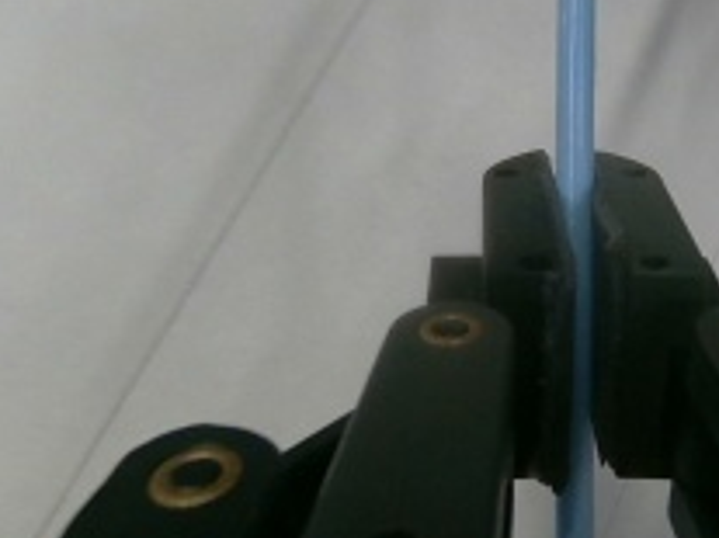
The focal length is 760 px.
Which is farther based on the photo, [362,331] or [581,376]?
[362,331]

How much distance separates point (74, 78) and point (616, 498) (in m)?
0.15

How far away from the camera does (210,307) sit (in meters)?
0.16

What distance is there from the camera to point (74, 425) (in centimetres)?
15.5

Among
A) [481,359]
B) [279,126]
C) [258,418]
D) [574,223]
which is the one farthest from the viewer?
[279,126]

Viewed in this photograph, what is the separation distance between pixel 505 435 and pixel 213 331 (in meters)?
0.10

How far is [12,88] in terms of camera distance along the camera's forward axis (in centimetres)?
18.3

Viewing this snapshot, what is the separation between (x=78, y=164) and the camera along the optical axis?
0.17 m

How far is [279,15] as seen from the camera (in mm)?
180

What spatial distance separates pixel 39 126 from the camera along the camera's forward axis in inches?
7.05

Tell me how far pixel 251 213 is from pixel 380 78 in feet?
0.14

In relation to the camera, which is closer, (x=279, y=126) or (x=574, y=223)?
(x=574, y=223)

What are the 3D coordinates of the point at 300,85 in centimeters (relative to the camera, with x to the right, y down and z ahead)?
(-1.2, -4.1, 17.3)

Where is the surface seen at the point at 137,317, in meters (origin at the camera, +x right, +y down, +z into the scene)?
(-0.043, 0.010, 0.161)

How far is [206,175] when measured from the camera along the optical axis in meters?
0.17

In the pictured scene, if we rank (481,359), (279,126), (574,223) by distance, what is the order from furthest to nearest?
(279,126)
(574,223)
(481,359)

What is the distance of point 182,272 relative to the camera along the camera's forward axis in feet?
0.53

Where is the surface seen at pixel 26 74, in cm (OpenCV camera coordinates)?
(-7.2, -4.3, 18.4)

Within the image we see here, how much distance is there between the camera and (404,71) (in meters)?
0.17

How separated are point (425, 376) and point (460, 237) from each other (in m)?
0.09

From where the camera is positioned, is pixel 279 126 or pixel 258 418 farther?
pixel 279 126

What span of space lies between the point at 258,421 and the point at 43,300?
51 millimetres

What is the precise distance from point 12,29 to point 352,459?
163 millimetres
